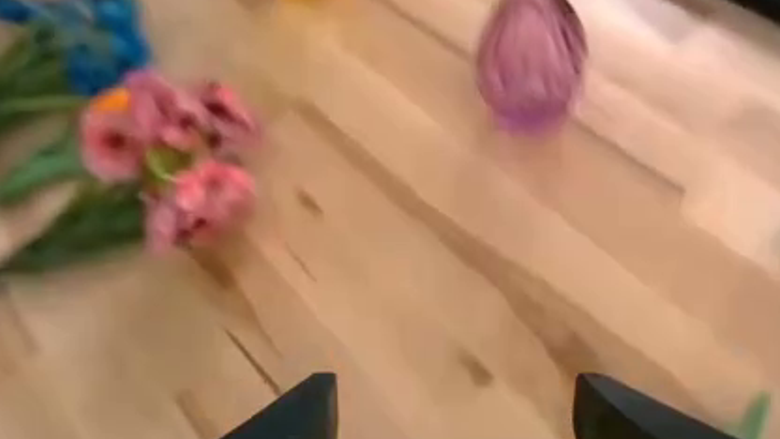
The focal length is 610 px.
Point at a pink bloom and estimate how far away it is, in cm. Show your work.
Position in the image: (113, 149)
Opposite edges: (112, 113), (112, 181)
Apparent size = 181 - 113 = 68 px
Actual size ≈ 3.5 cm
Depth = focal length × actual size / apparent size = 610 × 3.5 / 68 = 31.4 cm
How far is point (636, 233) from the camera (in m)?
0.320
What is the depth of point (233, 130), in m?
0.344
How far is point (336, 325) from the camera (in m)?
0.326
